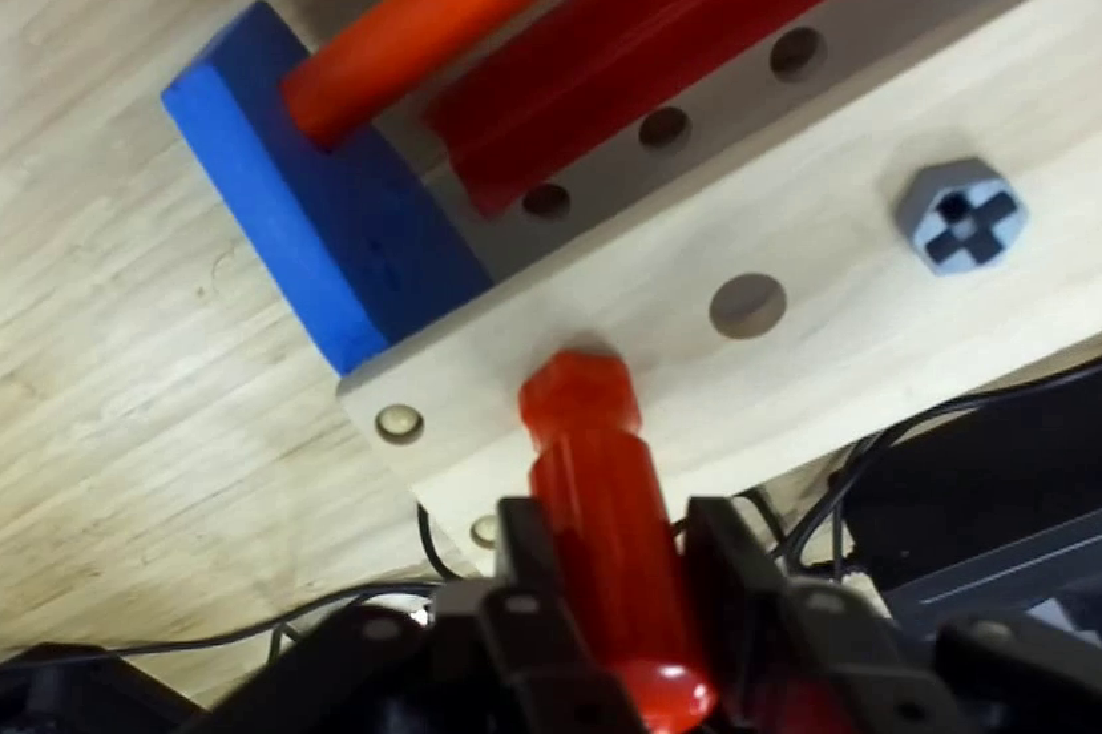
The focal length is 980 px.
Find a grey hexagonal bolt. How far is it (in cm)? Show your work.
Location: (963, 217)
Endpoints: (926, 169), (996, 262)
Apparent size = √((996 - 926)² + (262 - 169)²) = 116 px
Actual size ≈ 2.2 cm
Depth = focal length · actual size / apparent size = 980 · 2.2 / 116 = 18.6 cm
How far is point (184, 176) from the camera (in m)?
0.302
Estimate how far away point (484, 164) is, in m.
0.296
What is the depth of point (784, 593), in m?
0.134
